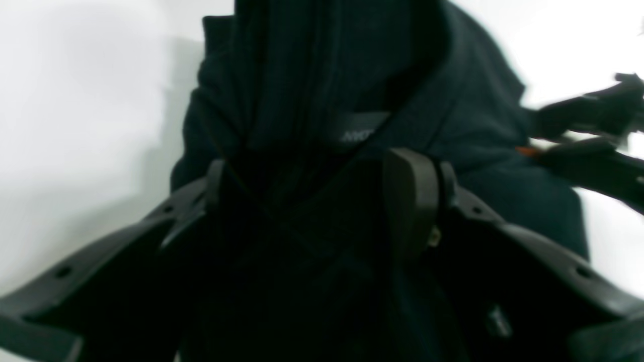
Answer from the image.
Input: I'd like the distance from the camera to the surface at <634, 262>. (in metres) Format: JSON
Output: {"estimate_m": 0.231}
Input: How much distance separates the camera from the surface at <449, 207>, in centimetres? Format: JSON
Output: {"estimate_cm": 8.1}
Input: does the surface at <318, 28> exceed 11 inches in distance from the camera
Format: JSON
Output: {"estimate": false}
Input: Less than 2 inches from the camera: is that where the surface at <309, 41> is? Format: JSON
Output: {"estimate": false}
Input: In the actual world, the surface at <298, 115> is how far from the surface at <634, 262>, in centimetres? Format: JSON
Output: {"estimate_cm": 31.8}
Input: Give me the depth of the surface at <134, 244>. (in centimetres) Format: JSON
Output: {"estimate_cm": 6.1}
